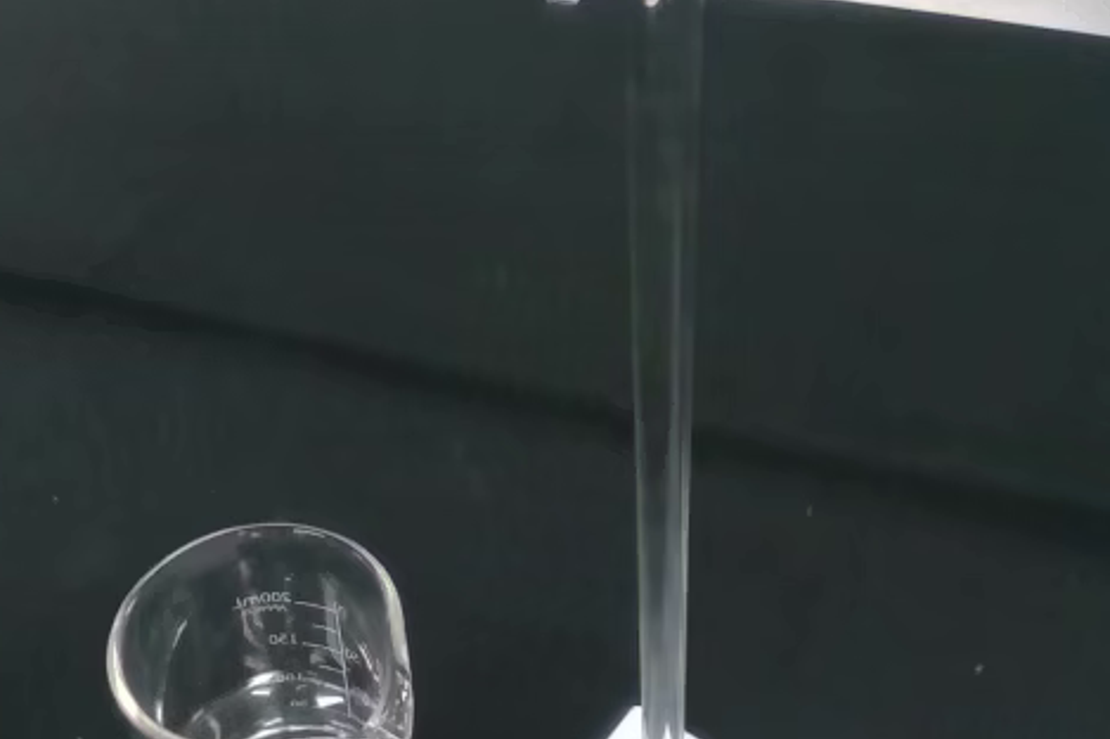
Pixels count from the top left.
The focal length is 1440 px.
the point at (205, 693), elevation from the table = 0.049 metres
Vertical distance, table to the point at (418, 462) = 0.000 metres
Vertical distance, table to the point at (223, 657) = 0.058 metres
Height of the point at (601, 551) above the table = 0.000 metres
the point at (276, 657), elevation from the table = 0.050 metres
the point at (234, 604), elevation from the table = 0.074 metres
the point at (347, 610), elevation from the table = 0.075 metres
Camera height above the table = 0.364 metres
